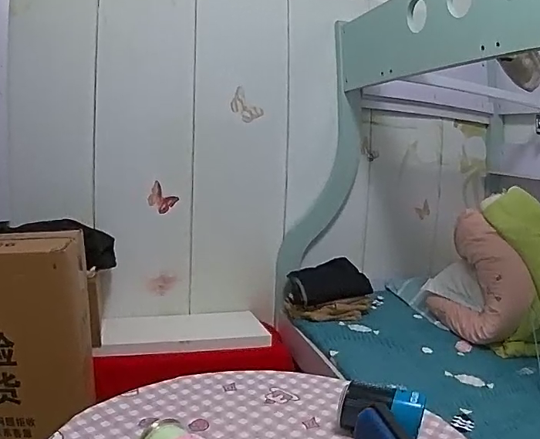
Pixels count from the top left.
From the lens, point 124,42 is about 176 cm away.
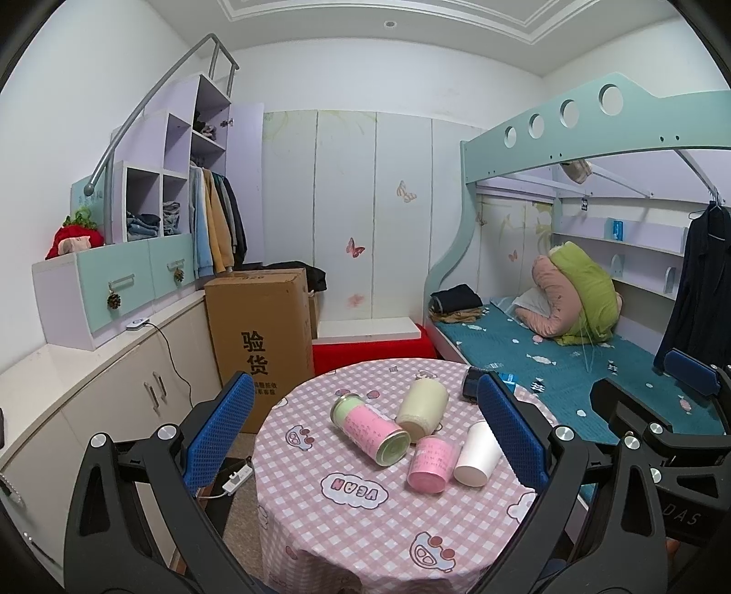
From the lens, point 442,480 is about 30 cm away.
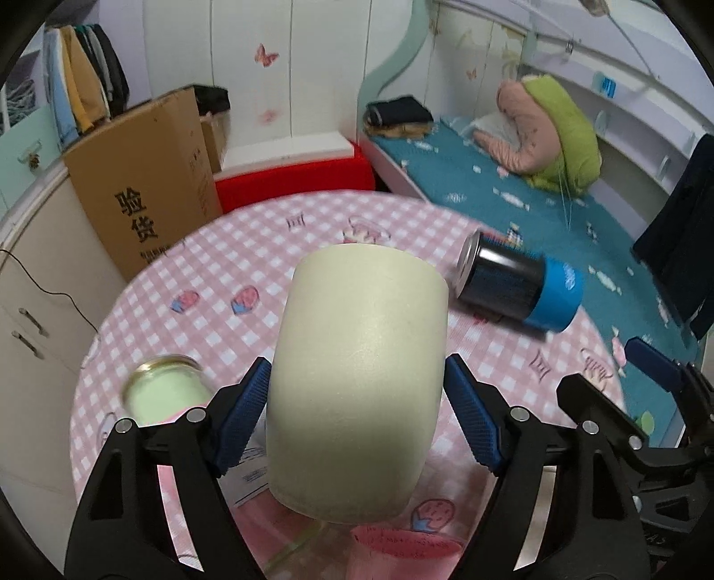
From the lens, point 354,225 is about 31 cm away.
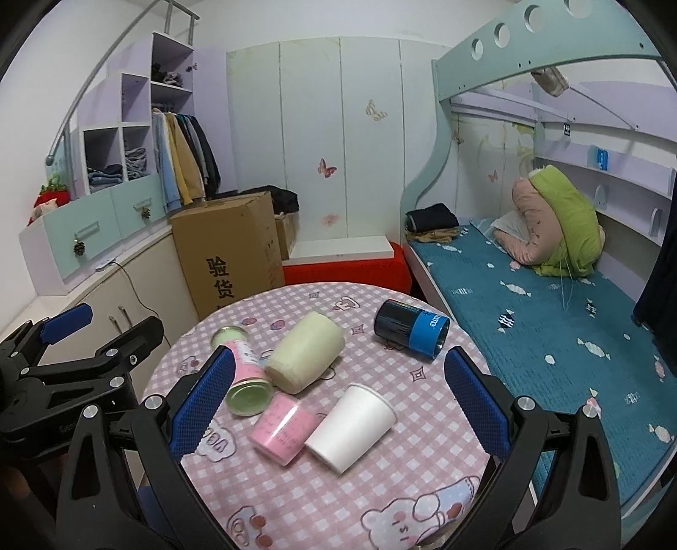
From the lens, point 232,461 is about 24 cm away.
